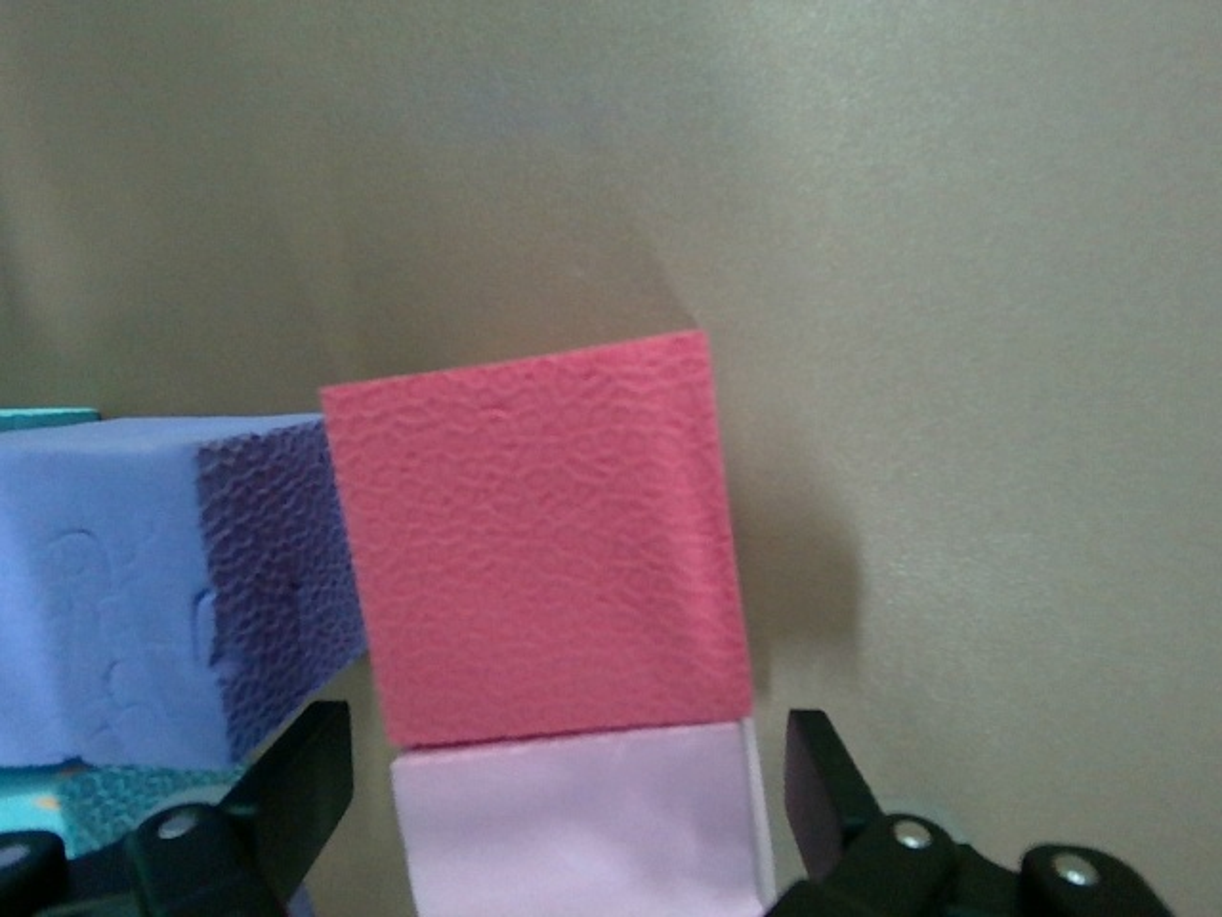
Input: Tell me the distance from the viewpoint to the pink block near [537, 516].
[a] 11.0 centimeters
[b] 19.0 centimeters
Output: a
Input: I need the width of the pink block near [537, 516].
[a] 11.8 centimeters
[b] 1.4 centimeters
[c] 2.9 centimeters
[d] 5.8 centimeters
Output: d
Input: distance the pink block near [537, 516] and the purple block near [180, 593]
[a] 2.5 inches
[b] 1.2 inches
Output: a
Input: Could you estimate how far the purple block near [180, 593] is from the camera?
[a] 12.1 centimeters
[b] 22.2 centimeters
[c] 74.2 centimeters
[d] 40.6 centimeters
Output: a
